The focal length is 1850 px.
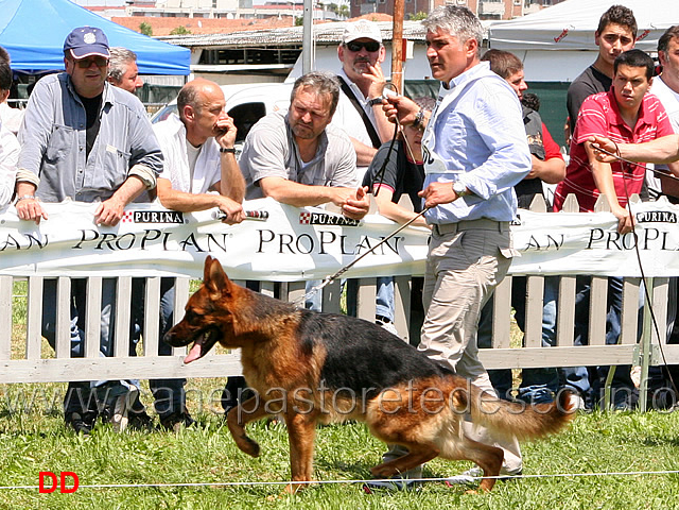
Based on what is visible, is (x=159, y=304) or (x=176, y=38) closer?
(x=159, y=304)

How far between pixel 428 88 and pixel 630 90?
33.3 metres

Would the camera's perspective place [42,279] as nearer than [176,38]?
Yes

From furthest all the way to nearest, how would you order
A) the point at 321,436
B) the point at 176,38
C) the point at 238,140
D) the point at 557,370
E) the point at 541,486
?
the point at 176,38 → the point at 238,140 → the point at 557,370 → the point at 321,436 → the point at 541,486

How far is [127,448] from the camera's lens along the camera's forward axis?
35.0 feet

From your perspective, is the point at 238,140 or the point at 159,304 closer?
the point at 159,304

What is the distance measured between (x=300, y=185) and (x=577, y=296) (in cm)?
284

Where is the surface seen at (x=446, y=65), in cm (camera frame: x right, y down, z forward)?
(56, -100, 974)

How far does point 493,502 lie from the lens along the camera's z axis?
29.7 ft

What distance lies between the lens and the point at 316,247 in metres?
11.9

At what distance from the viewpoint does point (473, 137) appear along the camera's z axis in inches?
379

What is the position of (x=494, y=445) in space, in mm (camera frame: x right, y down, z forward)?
(827, 1014, 9836)

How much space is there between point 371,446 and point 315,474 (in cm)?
112

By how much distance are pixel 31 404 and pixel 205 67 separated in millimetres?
44530

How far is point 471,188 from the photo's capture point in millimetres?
9250

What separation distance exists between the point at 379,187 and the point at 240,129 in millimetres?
12110

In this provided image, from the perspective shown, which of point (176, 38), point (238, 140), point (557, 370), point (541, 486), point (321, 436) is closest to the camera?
point (541, 486)

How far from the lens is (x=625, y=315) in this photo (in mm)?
13219

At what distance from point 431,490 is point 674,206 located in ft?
13.8

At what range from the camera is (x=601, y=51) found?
47.5 feet

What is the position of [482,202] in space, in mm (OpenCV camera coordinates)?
(742, -273, 9610)

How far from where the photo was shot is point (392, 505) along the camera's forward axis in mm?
8875

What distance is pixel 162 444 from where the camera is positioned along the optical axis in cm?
1103
